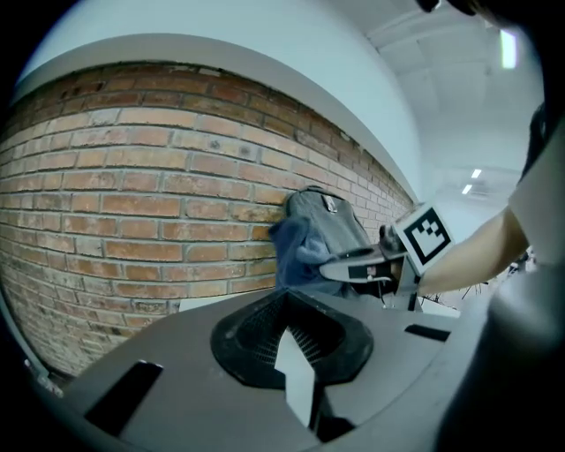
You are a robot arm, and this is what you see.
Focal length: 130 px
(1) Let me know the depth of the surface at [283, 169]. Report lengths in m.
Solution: About 0.42 metres.
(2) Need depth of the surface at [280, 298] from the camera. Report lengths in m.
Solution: The depth is 0.09 metres.
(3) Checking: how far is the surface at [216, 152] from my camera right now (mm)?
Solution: About 305 millimetres.
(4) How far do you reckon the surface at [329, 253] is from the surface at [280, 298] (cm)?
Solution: ~21 centimetres
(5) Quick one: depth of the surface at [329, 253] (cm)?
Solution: 28 centimetres.
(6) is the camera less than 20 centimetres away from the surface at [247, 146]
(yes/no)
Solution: No
